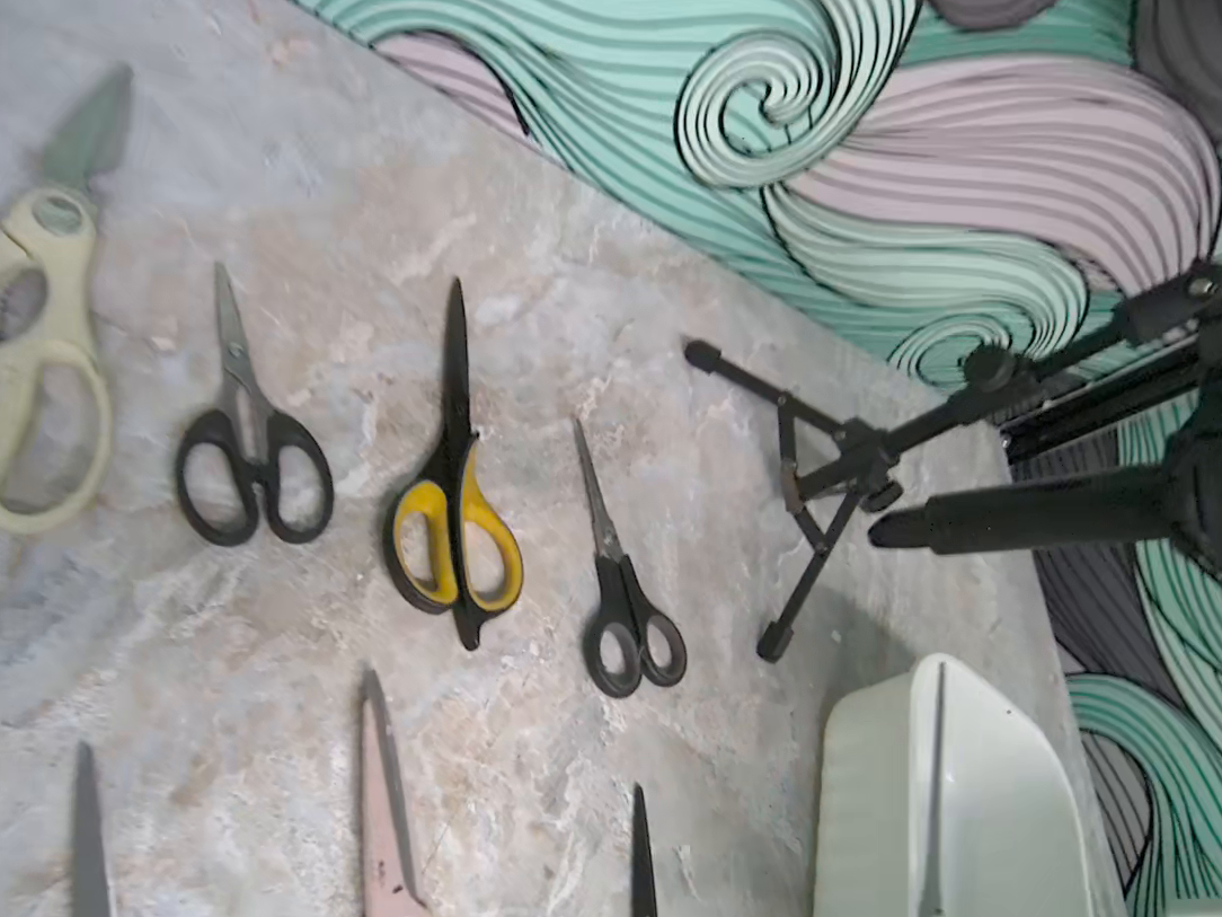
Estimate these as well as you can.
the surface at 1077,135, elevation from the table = 0.18 m
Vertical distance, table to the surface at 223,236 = 0.00 m
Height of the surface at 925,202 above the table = 0.10 m
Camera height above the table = 0.28 m
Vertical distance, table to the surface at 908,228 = 0.08 m
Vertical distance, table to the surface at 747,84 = 0.08 m
